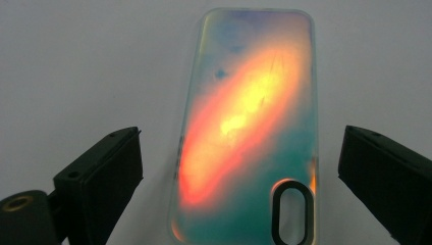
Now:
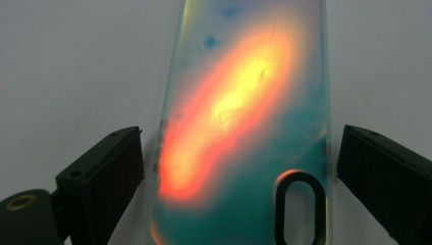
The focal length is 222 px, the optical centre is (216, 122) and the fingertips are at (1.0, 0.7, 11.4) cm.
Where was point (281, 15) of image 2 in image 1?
[278, 53]
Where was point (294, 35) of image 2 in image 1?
[289, 69]
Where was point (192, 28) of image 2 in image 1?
[205, 62]
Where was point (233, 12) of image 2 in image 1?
[240, 50]
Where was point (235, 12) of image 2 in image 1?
[241, 50]
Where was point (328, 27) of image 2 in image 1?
[317, 62]
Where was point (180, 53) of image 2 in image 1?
[196, 83]
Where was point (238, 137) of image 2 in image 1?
[242, 152]
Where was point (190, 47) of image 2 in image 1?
[204, 78]
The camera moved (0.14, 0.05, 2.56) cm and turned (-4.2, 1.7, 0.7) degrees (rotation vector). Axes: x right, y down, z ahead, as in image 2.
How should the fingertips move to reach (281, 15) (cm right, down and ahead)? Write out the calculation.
Match in image 1: (278, 53)
Lens distortion: small
With the camera's turn undone = (278, 53) rotated by (4.2, -1.7, -0.7) degrees = (272, 35)
Disparity in y = 35 - 15 = 20 px
Pixels from centre = 35 - 122 = -87 px
Depth = (focal length * move down - pixels from centre * move ahead) / disparity = (222 * 0.05 - (-87) * 2.56) / 20 = (11.1 - (-222.72)) / 20 = 233.82 / 20 = 11.7 cm
Right of the camera = (x - centre x) * depth / focal length = (281 - 216) * 11.7 / 222 = 3.4 cm
Down from the camera = (y - centre y) * depth / focal length = (15 - 122) * 11.7 / 222 = -5.6 cm
Offset = (right, down, depth) - fingertips = (3.4, -5.6, 11.7) - (1.0, 0.7, 11.4) = (2.4, -6.3, 0.3) cm
Would closing now pinch that exact spot? no
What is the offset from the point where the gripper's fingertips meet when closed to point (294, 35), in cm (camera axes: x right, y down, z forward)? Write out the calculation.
Match in image 1: (289, 69)
Lens distortion: small
With the camera's turn undone = (289, 69) rotated by (4.2, -1.7, -0.7) degrees = (282, 51)
Disparity in y = 51 - 35 = 16 px
Pixels from centre = 51 - 122 = -71 px
Depth = (focal length * move down - pixels from centre * move ahead) / disparity = (222 * 0.05 - (-71) * 2.56) / 16 = (11.1 - (-181.76)) / 16 = 192.86 / 16 = 12.1 cm
Right of the camera = (x - centre x) * depth / focal length = (294 - 216) * 12.1 / 222 = 4.3 cm
Down from the camera = (y - centre y) * depth / focal length = (35 - 122) * 12.1 / 222 = -4.7 cm
Offset = (right, down, depth) - fingertips = (4.3, -4.7, 12.1) - (1.0, 0.7, 11.4) = (3.3, -5.4, 0.7) cm
Would closing now pinch that exact spot? no
